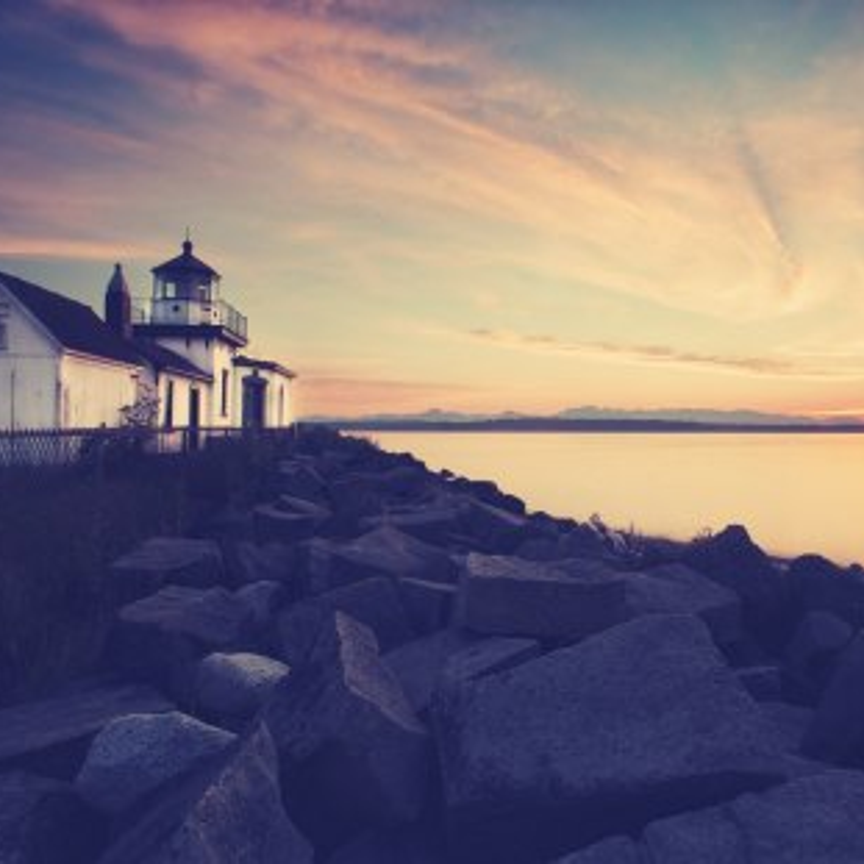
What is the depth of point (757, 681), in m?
4.371
